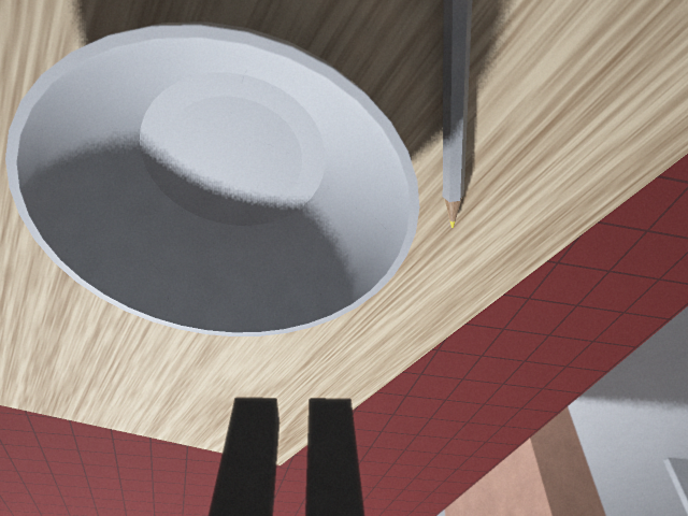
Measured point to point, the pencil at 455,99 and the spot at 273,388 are 9 inches apart.
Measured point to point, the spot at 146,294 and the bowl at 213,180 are 2 inches apart.
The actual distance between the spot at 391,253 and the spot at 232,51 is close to 3 inches.
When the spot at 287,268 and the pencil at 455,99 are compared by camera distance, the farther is the spot at 287,268.
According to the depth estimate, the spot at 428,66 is 7 inches from the camera.
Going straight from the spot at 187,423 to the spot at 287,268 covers 8 inches.
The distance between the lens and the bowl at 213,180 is 8 inches.
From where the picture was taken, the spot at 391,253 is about 7 inches away.
